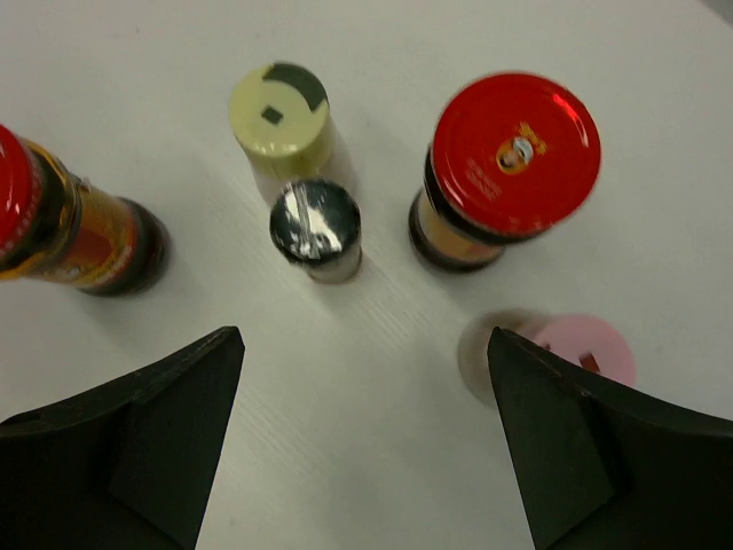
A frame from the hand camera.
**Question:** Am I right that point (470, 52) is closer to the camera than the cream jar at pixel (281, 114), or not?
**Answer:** no

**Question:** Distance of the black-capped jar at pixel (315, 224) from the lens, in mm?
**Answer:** 200 millimeters

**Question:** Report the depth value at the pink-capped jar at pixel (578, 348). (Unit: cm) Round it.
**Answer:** 19 centimeters

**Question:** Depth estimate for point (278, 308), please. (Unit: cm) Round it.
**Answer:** 30 centimeters

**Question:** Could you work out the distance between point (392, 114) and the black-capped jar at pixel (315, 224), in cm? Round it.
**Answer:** 15 centimeters

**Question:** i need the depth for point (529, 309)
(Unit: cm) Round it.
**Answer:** 30 centimeters

